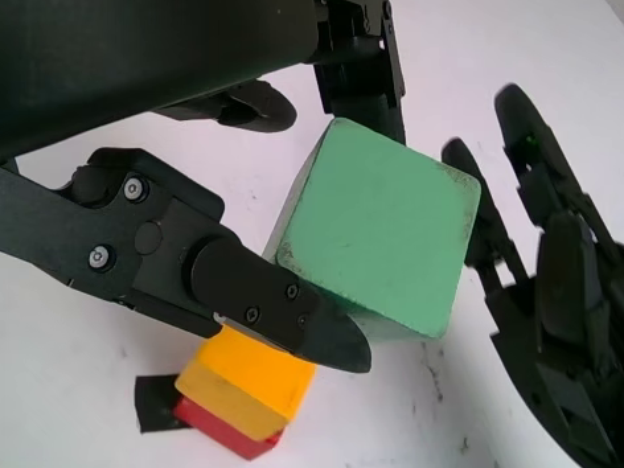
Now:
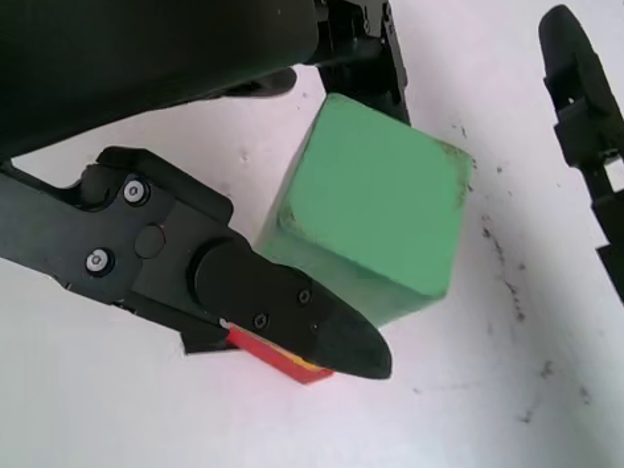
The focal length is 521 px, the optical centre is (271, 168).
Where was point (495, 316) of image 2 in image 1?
[418, 396]
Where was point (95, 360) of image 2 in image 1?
[58, 436]
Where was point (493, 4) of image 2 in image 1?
[416, 123]
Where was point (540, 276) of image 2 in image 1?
[457, 360]
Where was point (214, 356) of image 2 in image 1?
[168, 432]
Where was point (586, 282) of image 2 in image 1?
[496, 365]
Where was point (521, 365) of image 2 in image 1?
[441, 441]
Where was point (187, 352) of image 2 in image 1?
[143, 428]
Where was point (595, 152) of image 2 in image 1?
[488, 253]
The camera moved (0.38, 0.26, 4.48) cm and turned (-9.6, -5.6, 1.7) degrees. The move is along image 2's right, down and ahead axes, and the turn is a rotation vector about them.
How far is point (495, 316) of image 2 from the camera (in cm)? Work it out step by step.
Match in image 1: (418, 396)
Lens distortion: small
With the camera's turn undone = (418, 396) rotated by (9.6, 5.6, -1.7) degrees = (470, 299)
Disparity in x = 470 - 495 = -25 px
Pixels from centre = 470 - 271 = 199 px
Depth = (focal length × move right - pixels from centre × move ahead) / disparity = (521 × 0.38 - 199 × 4.48) / (-25) = (197.98 - 891.52) / (-25) = -693.54 / (-25) = 27.7 cm
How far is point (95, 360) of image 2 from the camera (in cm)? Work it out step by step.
Match in image 1: (58, 436)
Lens distortion: small
With the camera's turn undone = (58, 436) rotated by (9.6, 5.6, -1.7) degrees = (133, 332)
Disparity in x = 133 - 95 = 38 px
Pixels from centre = 133 - 271 = -138 px
Depth = (focal length × move right - pixels from centre × move ahead) / disparity = (521 × 0.38 - (-138) × 4.48) / 38 = (197.98 - (-618.24)) / 38 = 816.22 / 38 = 21.5 cm
